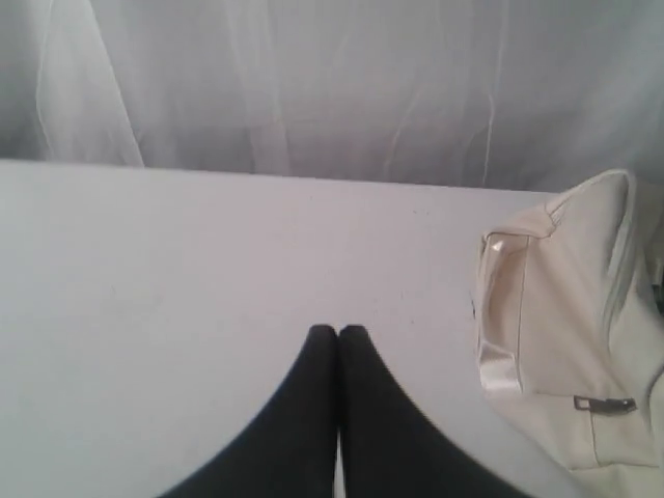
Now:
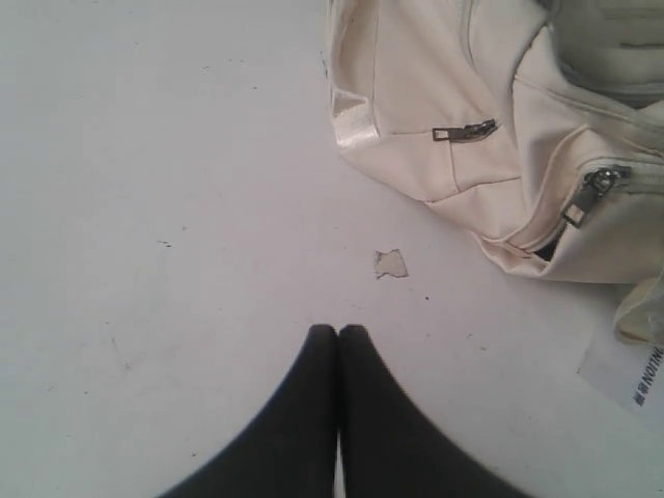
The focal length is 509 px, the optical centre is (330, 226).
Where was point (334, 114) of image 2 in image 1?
[481, 361]
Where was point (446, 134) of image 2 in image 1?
[587, 404]
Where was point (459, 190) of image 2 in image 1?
[599, 464]
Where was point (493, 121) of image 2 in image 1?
[633, 401]
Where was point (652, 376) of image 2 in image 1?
out of view
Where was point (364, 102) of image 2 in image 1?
[510, 357]
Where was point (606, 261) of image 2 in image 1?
out of view
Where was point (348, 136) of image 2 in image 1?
[492, 382]
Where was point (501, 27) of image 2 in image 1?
[636, 346]
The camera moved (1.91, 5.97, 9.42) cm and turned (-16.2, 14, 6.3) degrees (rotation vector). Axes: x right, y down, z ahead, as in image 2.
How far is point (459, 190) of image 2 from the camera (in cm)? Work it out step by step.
Match in image 1: (599, 464)
Lens distortion: small
Without the rotation = (599, 464) rotated by (16.2, -14, -6.3) degrees = (455, 273)
Disparity in y = 273 - 190 = 83 px
Pixels from centre = 273 - 226 = 47 px
Depth = (focal length · move down - pixels from centre · move ahead) / disparity = (509 · 5.97 - 47 · 9.42) / 83 = (3038.73 - 442.74) / 83 = 2595.99 / 83 = 31.3 cm
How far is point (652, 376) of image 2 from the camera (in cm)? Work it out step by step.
Match in image 1: out of view, so can't triangulate
Depth by eye ≈ 29.2 cm
